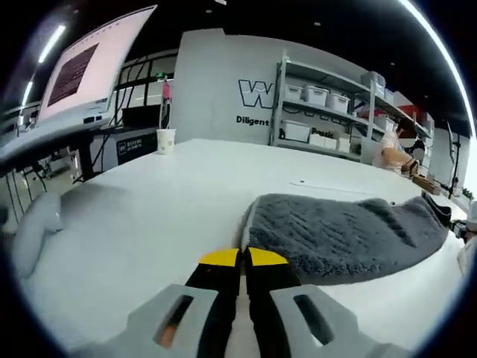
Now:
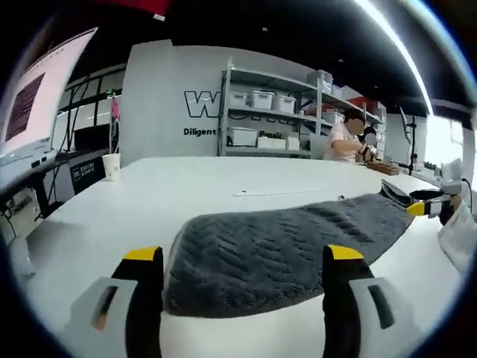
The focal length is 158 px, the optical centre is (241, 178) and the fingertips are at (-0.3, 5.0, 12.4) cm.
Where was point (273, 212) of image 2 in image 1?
[335, 203]
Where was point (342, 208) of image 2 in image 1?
[393, 211]
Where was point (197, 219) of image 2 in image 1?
[269, 195]
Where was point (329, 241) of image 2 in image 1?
[381, 236]
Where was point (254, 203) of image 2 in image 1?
[314, 193]
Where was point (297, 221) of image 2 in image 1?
[356, 213]
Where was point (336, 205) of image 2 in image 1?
[387, 207]
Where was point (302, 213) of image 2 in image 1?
[359, 208]
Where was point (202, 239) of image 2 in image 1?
[276, 211]
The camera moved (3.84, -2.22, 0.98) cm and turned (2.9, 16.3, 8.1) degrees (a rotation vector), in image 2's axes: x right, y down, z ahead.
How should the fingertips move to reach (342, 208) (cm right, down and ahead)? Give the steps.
Match in image 1: (393, 211)
Lens distortion: too large to triangulate
Estimated depth ≈ 26.0 cm
Right of the camera ≈ 19.9 cm
Down from the camera ≈ 5.8 cm
Offset = (right, down, depth) - fingertips = (19.9, 5.8, 26.0) - (-0.3, 5.0, 12.4) = (20.2, 0.8, 13.6) cm
Between the fingers? no
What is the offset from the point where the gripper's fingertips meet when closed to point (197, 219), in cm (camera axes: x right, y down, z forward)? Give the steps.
Match in image 1: (269, 195)
Lens distortion: too large to triangulate
Estimated depth ≈ 22.3 cm
Right of the camera ≈ -6.6 cm
Down from the camera ≈ 6.1 cm
Offset = (right, down, depth) - fingertips = (-6.6, 6.1, 22.3) - (-0.3, 5.0, 12.4) = (-6.3, 1.1, 9.9) cm
Between the fingers? no
